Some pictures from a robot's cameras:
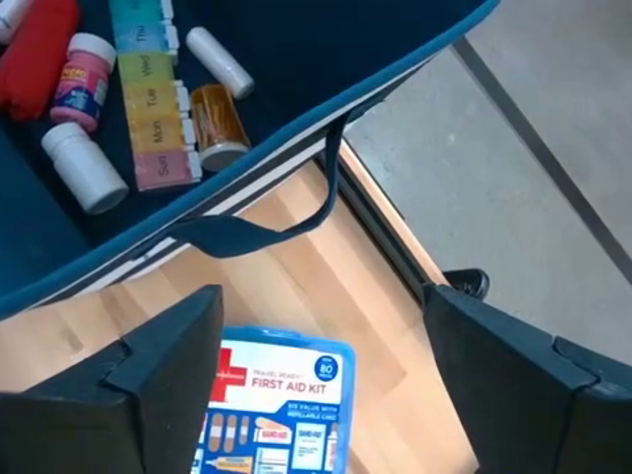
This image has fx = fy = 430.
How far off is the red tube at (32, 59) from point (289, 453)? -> About 39 cm.
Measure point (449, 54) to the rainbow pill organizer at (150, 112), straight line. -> About 146 cm.
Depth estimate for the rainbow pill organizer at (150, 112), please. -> About 37 cm.
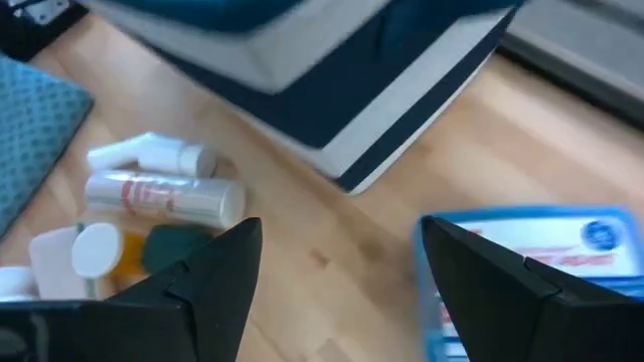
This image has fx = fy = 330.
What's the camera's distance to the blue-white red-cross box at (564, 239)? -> About 23 cm.
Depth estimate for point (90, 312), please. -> About 3 cm.
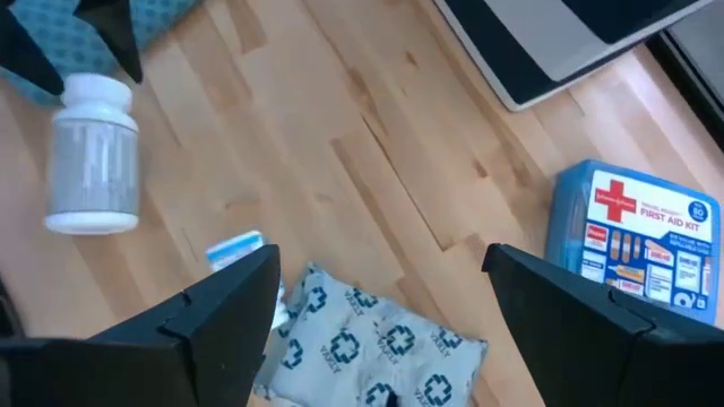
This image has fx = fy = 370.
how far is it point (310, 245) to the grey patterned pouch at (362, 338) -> About 10 cm.
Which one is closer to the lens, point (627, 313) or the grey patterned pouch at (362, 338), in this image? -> Point (627, 313).
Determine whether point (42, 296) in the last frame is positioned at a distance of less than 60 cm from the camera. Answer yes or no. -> Yes.
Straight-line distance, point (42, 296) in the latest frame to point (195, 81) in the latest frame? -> About 24 cm.
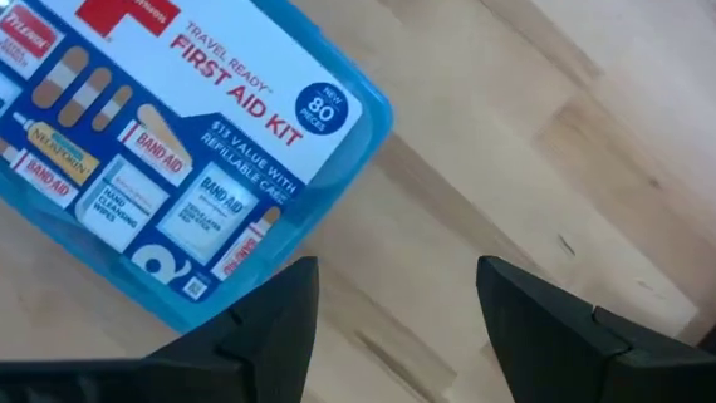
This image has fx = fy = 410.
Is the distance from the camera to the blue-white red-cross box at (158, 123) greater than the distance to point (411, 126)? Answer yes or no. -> No.
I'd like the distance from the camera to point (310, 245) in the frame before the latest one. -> About 36 cm.
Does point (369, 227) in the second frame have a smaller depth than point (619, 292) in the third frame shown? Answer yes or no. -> No.
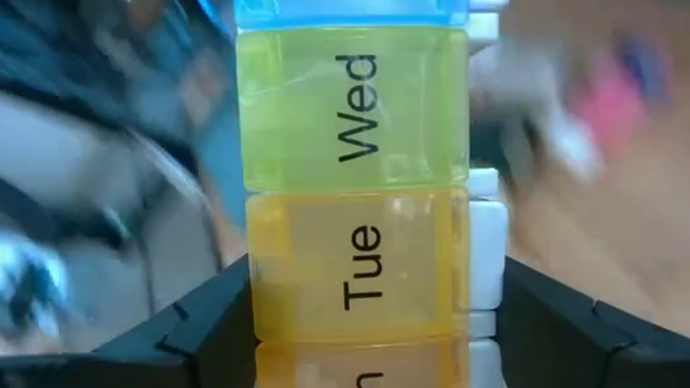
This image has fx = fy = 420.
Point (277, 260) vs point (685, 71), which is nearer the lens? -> Point (277, 260).
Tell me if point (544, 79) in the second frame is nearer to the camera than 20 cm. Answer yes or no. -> No.
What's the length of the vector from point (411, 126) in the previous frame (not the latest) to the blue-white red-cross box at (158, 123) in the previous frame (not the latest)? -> About 12 cm.
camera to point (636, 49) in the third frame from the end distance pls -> About 44 cm.
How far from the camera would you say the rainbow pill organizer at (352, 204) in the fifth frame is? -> About 8 cm.
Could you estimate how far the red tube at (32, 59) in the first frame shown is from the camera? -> About 34 cm.
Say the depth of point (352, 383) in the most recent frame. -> About 8 cm.
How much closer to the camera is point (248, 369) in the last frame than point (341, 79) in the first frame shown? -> 24 cm.
